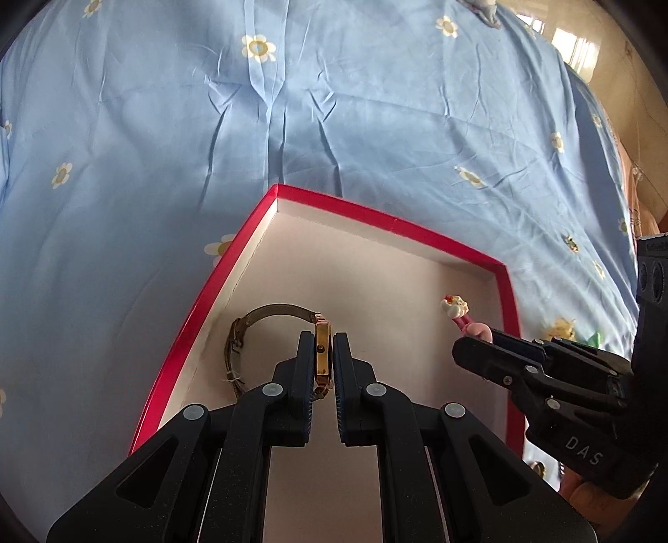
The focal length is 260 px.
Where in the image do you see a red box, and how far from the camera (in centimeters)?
(246, 238), 16.5 centimeters

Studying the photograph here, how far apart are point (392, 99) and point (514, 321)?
318mm

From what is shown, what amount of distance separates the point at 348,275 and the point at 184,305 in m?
0.114

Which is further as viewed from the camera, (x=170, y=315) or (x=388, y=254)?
(x=388, y=254)

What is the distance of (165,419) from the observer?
97 mm

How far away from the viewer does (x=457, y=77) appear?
283 mm

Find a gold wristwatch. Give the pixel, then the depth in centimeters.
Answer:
(322, 359), 10.6 centimeters

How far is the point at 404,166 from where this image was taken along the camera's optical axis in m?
0.267

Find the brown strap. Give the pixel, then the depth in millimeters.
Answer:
(267, 311), 154 millimeters

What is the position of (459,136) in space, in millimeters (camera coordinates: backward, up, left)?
(-308, 209, -207)

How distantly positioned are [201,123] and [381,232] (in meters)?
0.246

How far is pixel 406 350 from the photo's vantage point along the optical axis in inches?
6.18

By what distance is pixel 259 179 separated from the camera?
249 millimetres

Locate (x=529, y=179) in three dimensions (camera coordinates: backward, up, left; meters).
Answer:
(-0.321, 0.168, -0.365)

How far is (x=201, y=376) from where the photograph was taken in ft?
0.409

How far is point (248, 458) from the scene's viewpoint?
5.0 cm

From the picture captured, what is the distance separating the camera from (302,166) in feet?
0.812

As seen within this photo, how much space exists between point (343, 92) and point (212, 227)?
0.805 feet

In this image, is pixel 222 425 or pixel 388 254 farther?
pixel 388 254

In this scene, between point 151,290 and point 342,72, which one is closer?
point 151,290
